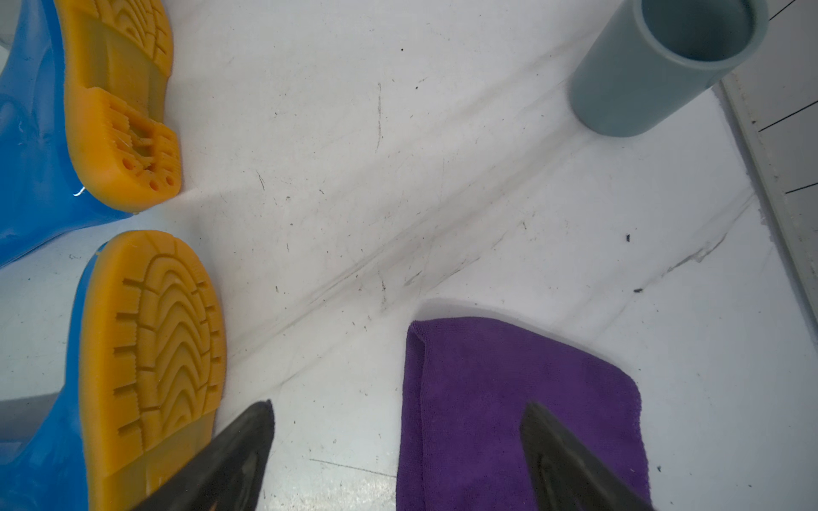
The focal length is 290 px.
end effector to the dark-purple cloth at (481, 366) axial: 8.4 centimetres.
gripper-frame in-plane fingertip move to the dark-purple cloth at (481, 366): 5.6 centimetres right, 6.7 centimetres down.
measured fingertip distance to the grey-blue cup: 23.9 centimetres.
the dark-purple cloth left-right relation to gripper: Right.
